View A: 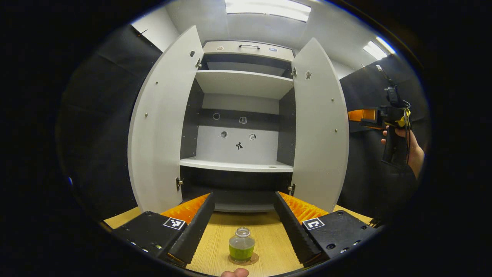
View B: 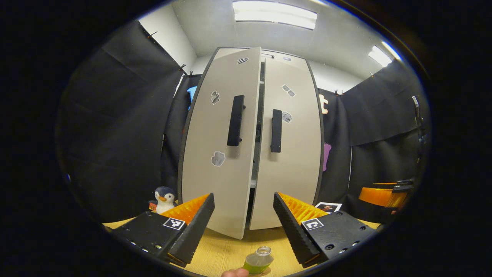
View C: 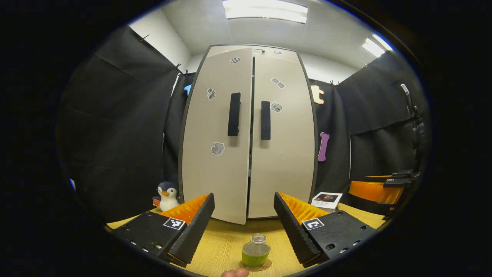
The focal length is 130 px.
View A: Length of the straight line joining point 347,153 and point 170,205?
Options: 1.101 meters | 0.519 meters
0.519 meters
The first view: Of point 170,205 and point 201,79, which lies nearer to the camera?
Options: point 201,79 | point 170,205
point 170,205
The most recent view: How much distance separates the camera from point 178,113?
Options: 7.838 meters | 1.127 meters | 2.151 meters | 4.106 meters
1.127 meters
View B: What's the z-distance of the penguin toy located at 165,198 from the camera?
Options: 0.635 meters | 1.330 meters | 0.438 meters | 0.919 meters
0.438 meters
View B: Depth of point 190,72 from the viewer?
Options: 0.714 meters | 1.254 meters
1.254 meters
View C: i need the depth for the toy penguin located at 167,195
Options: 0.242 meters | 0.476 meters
0.476 meters
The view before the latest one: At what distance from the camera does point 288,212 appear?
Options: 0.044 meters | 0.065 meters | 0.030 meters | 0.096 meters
0.096 meters
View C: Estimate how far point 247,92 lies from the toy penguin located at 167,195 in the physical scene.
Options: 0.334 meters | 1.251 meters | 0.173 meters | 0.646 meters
0.646 meters
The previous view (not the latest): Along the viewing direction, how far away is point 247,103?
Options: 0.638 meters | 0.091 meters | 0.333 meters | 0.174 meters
0.333 meters
